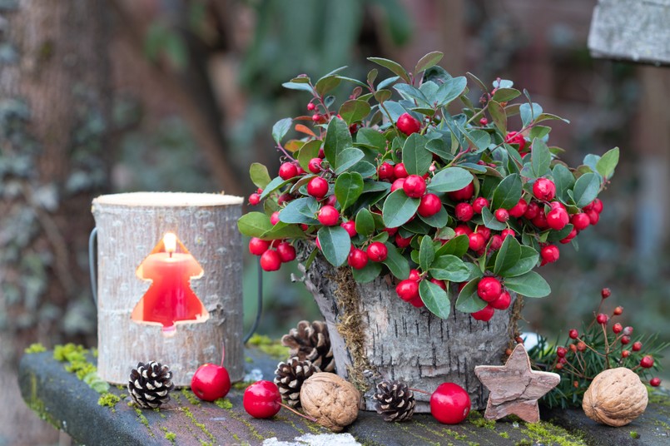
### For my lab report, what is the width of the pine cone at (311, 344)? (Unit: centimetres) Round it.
About 4 centimetres, judging by the image.

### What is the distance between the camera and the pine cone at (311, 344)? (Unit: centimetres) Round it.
76 centimetres, roughly.

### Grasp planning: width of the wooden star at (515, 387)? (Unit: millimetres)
My estimate is 43 millimetres.

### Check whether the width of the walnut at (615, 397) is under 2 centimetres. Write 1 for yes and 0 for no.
0

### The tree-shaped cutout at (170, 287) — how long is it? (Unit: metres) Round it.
It's 0.07 metres long.

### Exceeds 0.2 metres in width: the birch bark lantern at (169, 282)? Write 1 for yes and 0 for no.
0

